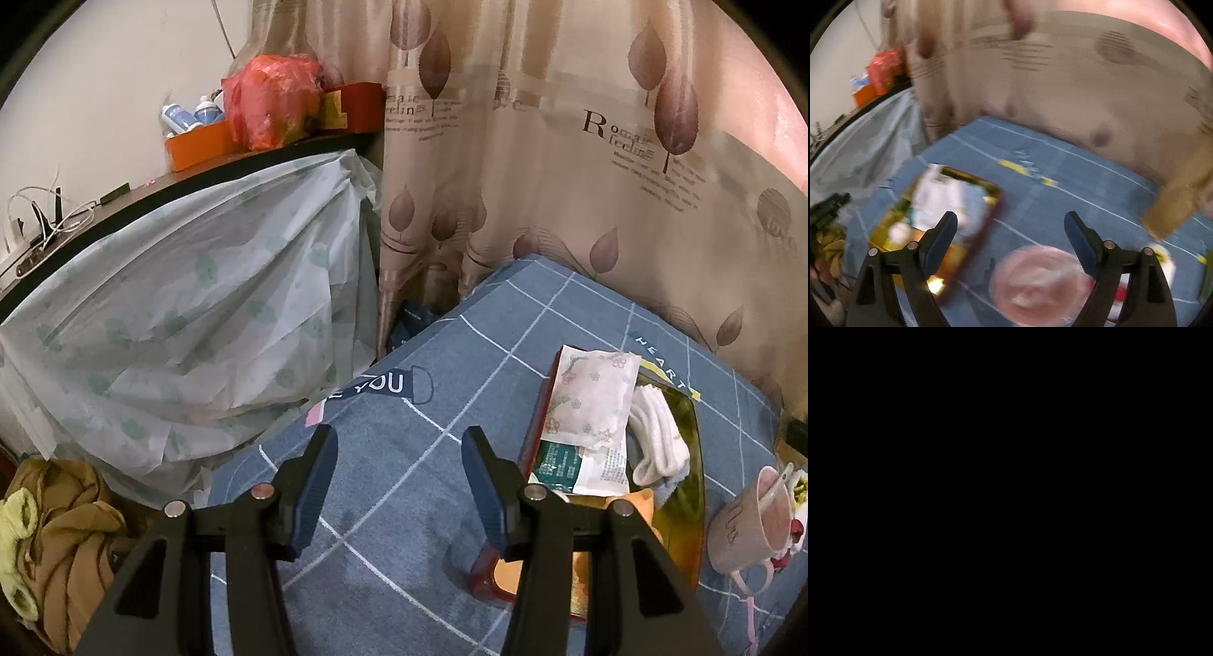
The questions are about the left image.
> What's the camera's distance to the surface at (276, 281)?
The surface at (276, 281) sits about 23.2 inches away.
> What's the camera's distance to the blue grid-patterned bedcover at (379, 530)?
The blue grid-patterned bedcover at (379, 530) sits about 7.7 inches away.
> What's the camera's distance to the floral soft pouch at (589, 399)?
The floral soft pouch at (589, 399) sits about 8.6 inches away.
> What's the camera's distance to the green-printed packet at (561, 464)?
The green-printed packet at (561, 464) sits about 8.2 inches away.
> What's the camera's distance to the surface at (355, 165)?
The surface at (355, 165) sits about 23.9 inches away.
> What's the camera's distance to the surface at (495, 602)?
The surface at (495, 602) sits about 5.9 inches away.
